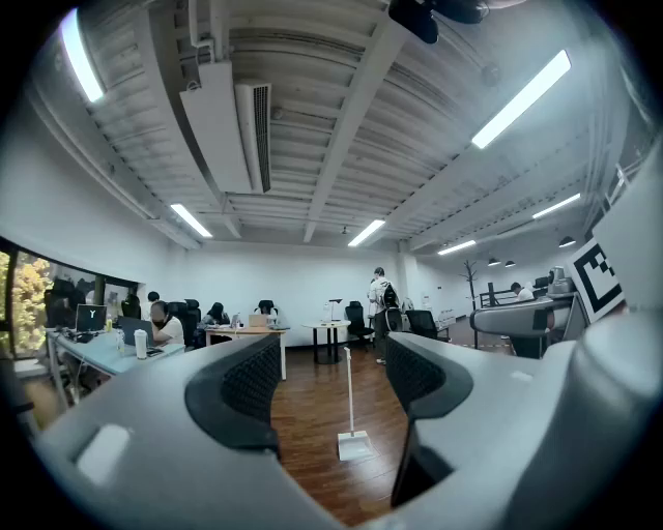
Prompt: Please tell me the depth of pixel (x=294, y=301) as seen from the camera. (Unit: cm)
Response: 351 cm

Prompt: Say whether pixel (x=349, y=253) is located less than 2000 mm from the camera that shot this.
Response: Nope

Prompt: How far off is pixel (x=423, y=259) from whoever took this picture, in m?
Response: 4.93 m

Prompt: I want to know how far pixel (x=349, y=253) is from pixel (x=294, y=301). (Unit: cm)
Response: 190 cm

